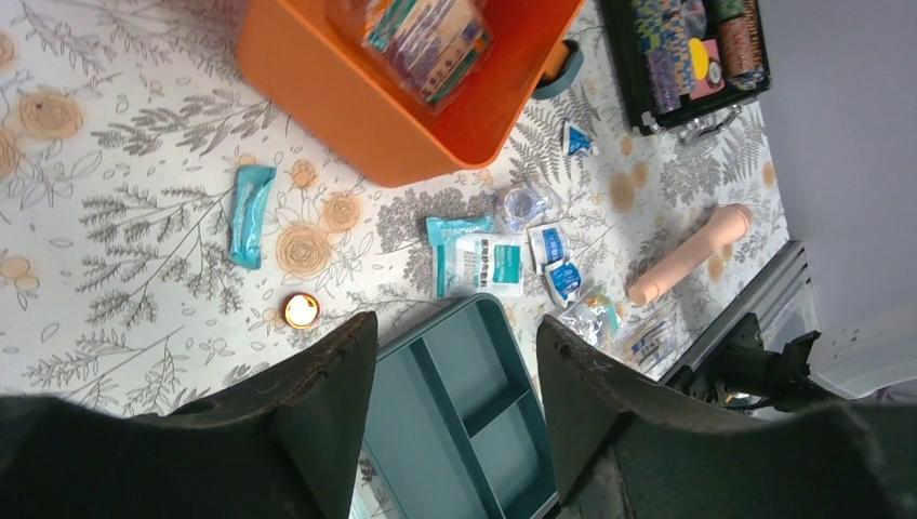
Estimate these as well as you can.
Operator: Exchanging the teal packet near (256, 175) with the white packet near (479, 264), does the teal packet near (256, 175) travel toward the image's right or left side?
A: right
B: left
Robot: A
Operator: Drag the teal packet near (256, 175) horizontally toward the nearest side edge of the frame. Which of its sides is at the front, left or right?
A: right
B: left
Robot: B
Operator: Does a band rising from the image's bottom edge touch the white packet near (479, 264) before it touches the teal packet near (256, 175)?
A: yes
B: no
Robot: A
